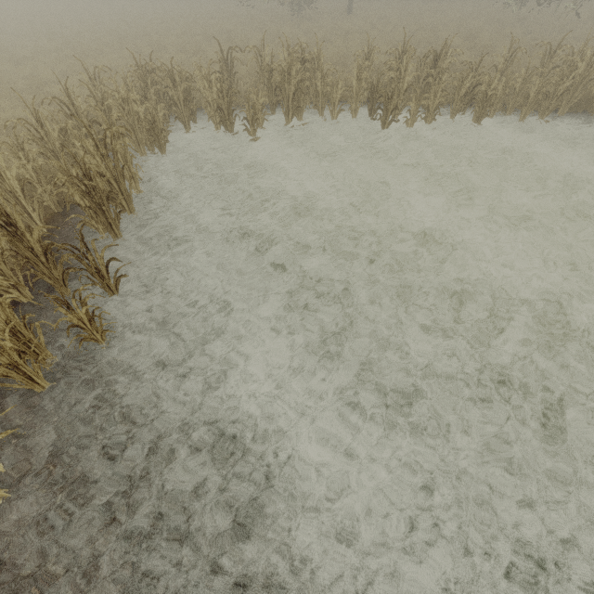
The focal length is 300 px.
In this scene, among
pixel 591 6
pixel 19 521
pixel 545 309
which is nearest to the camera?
pixel 19 521

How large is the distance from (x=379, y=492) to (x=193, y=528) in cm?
204

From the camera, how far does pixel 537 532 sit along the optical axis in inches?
123

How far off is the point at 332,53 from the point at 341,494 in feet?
58.9

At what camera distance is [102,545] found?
3.02 metres

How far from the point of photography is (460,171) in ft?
27.0

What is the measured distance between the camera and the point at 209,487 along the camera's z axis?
336 cm

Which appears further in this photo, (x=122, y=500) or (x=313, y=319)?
(x=313, y=319)

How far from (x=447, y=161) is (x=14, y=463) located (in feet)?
35.7

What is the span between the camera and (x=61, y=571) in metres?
2.89

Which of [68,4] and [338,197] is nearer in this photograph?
[338,197]

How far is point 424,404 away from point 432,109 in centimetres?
938

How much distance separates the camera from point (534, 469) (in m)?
3.53

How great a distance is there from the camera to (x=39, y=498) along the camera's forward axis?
3.27 m

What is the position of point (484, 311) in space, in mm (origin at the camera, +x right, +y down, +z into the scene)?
(3238, 248, 5117)

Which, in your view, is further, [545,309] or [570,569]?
[545,309]

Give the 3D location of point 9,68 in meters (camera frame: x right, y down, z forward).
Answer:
(-13.68, -10.89, 14.14)

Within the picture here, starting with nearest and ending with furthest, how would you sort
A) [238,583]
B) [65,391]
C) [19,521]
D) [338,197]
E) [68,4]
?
[238,583], [19,521], [65,391], [338,197], [68,4]

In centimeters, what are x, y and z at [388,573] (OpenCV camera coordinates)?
(90, 271, 291)

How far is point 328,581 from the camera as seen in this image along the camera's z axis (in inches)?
113

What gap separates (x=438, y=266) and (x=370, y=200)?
8.34 feet

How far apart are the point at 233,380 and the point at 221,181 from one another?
18.9ft

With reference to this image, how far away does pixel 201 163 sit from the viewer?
854cm
